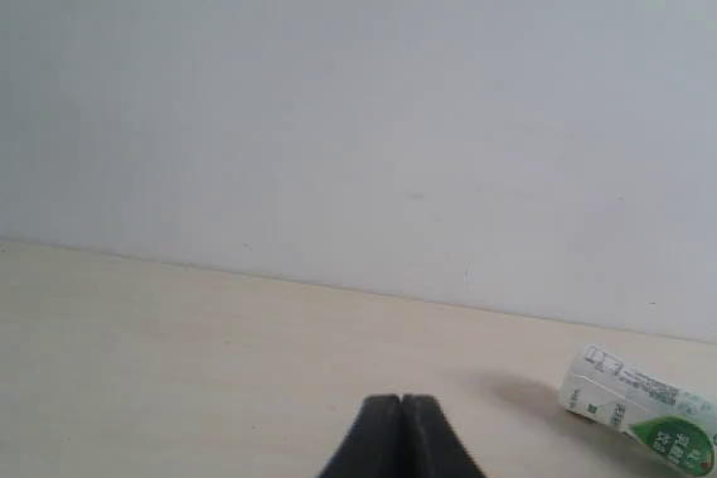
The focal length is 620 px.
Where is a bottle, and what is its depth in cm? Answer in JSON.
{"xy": [678, 423], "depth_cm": 51.1}
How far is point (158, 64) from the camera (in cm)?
58.3
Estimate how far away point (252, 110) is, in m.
0.611
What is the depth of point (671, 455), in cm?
51.7
